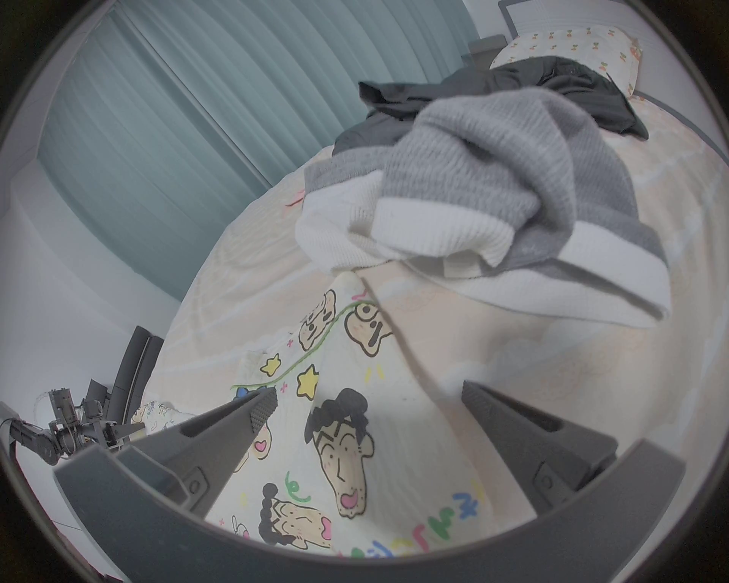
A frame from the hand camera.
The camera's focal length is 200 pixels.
Prompt: So which is further, pixel [408, 233] or pixel [417, 298]?
Response: Pixel [417, 298].

Prompt: So which is further, pixel [286, 272] or pixel [354, 197]?
Response: Pixel [286, 272].

Prompt: So which is further, pixel [341, 230] or pixel [269, 162]?
Response: Pixel [269, 162].

Prompt: Checking: how far is pixel [480, 278] from my camera right now? Round it. Don't use digits.
Response: Ten centimetres.

Prompt: How far is pixel [286, 272] away from pixel [354, 197]? Round it. Don't use digits.
Response: Fifteen centimetres.

